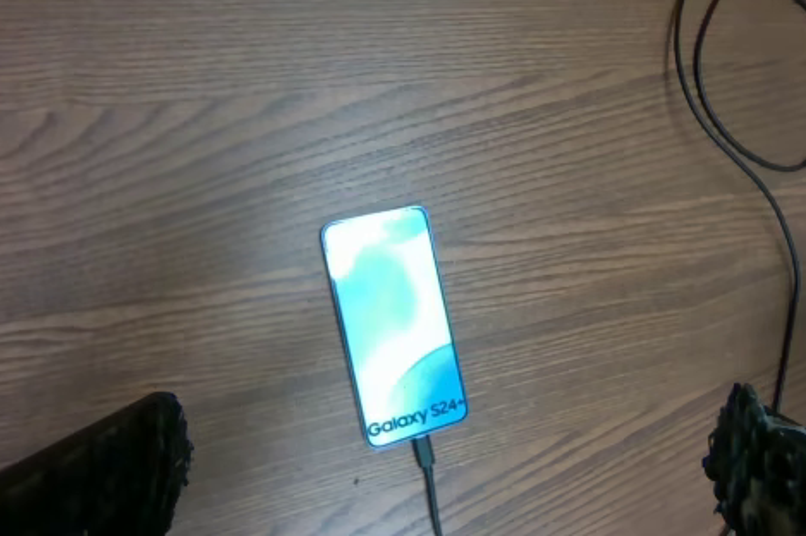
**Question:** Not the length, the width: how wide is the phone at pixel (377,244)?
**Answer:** roughly 7.2 cm

